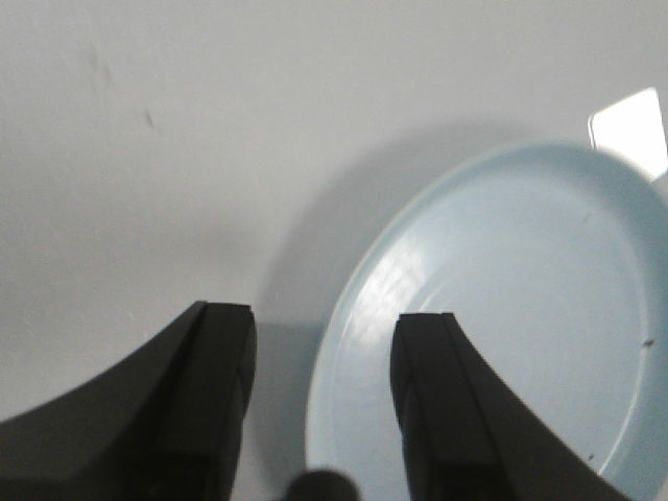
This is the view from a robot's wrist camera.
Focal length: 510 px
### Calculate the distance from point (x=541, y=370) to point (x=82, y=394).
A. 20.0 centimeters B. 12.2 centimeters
A

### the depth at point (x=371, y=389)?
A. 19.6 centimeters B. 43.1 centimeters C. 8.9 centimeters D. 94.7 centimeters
A

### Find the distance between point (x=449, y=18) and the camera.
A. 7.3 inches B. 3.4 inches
A

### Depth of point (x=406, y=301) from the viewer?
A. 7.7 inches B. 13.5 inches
A

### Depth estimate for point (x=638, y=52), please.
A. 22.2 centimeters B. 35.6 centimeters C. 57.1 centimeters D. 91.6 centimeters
A

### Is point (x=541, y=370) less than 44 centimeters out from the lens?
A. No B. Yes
B

